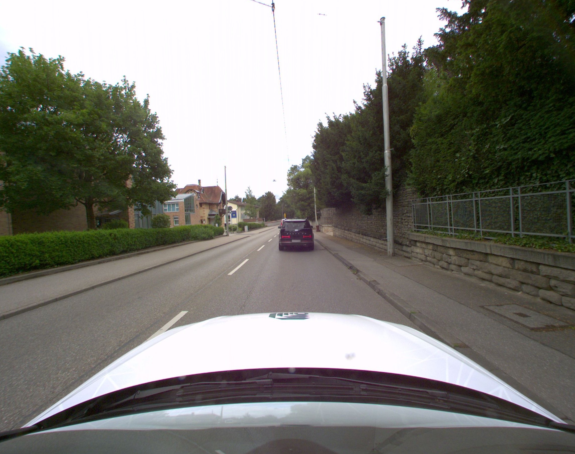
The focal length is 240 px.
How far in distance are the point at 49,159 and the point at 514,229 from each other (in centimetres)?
2073

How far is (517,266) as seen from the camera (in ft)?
13.7

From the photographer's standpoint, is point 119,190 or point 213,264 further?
point 119,190

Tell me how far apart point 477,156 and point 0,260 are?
1308 centimetres

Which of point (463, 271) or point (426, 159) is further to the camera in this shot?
point (426, 159)

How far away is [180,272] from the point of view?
307 inches

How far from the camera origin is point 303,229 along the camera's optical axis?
39.8ft

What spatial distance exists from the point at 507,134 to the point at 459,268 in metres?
3.01

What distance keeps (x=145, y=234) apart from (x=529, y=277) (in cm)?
1632

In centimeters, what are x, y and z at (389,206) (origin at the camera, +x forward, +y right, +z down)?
(881, 370, -72)

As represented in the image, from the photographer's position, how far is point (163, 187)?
15.2 m

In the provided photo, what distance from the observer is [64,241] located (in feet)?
30.3

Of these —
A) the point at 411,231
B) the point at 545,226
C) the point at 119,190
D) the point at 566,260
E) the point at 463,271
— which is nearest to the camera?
the point at 566,260

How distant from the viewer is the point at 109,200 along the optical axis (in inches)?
672

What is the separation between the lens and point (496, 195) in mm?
4972

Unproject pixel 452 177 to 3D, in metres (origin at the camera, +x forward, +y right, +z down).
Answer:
(5.87, 3.99, -1.18)

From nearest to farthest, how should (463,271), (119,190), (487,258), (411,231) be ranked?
(487,258), (463,271), (411,231), (119,190)

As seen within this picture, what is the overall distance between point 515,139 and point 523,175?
714 millimetres

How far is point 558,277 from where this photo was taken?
11.8ft

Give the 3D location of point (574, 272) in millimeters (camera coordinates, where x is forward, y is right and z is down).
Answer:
(3345, 3900, 605)

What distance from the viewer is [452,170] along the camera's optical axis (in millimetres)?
5814

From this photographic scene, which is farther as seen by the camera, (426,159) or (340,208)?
(340,208)

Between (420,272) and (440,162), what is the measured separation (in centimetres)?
284
